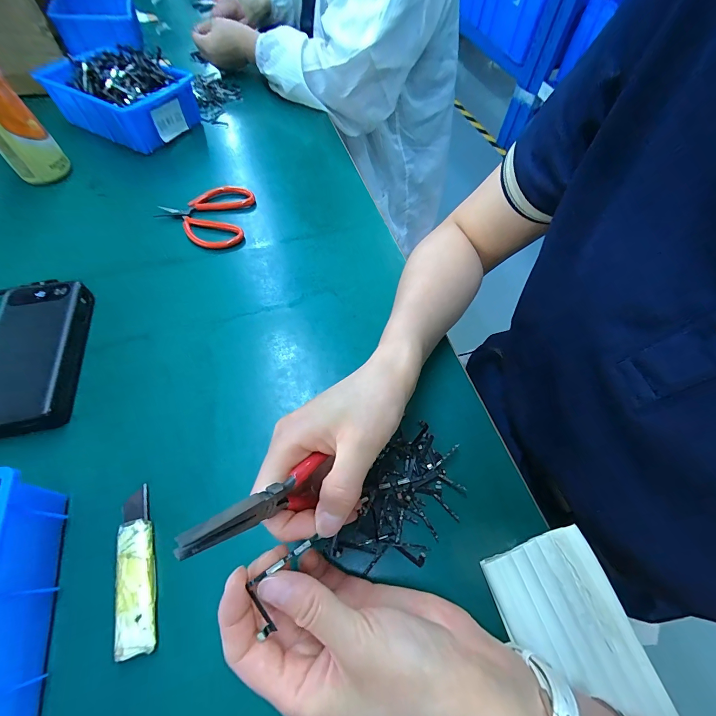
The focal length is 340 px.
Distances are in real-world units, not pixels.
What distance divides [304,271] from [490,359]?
0.266 metres

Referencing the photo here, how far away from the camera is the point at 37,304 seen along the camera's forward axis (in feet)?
1.096

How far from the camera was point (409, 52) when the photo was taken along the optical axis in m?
0.560

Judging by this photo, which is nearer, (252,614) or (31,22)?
(252,614)

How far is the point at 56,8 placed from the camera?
69.2 centimetres

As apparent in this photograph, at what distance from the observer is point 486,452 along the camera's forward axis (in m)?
0.310

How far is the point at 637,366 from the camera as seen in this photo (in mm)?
197

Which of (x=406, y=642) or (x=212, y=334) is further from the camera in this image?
(x=212, y=334)

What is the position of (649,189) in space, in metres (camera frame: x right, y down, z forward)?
(0.164, -0.095, 0.189)

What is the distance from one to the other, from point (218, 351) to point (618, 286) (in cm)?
33.9

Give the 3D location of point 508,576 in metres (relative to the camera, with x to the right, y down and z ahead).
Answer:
(0.106, 0.155, 0.238)

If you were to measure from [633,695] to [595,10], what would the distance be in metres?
2.182

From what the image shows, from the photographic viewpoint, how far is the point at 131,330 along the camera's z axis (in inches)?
14.14

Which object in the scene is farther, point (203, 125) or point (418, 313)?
point (203, 125)

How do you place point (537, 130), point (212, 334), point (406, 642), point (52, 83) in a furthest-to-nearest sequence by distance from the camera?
point (52, 83), point (212, 334), point (537, 130), point (406, 642)

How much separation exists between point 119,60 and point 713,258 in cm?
75.9

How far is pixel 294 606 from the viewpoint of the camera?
0.546 feet

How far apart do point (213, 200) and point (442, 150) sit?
615 millimetres

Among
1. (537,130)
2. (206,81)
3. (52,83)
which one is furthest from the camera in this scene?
(206,81)

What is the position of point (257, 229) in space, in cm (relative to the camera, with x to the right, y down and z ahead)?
(-13.0, -16.5, 43.3)

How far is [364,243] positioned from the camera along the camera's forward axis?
434 mm

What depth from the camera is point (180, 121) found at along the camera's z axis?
0.541m

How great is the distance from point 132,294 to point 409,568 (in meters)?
0.395
